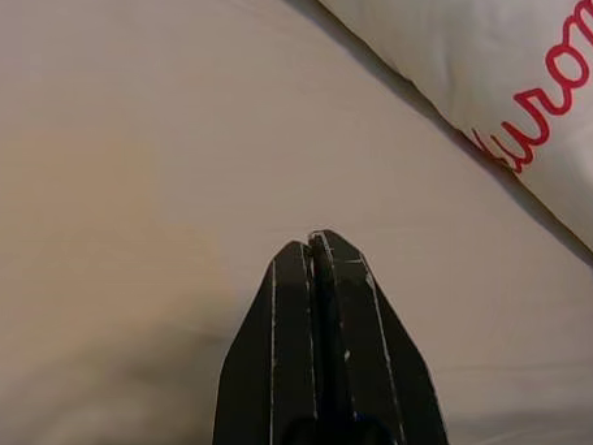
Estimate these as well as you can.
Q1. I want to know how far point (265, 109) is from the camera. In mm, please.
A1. ~292 millimetres.

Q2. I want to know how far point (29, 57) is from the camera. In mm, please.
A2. ~283 millimetres.

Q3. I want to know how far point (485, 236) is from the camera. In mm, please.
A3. ~277 millimetres.

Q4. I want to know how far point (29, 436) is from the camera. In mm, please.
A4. ~205 millimetres.

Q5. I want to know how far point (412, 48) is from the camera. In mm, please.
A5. ~305 millimetres.

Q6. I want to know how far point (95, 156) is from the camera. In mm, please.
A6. ~259 millimetres.

